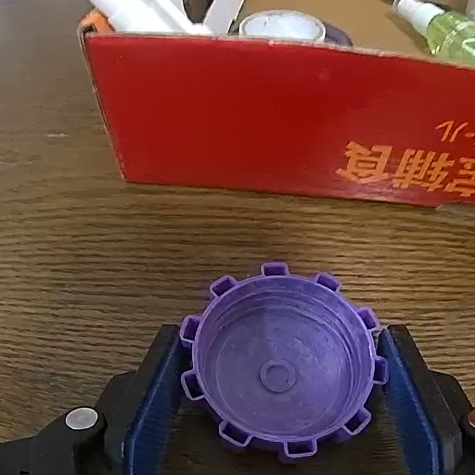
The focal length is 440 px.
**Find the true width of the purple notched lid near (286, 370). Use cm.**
5.0 centimeters.

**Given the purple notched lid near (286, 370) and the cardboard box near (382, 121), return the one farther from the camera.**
The cardboard box.

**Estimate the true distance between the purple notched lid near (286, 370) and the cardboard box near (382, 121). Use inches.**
3.2 inches.

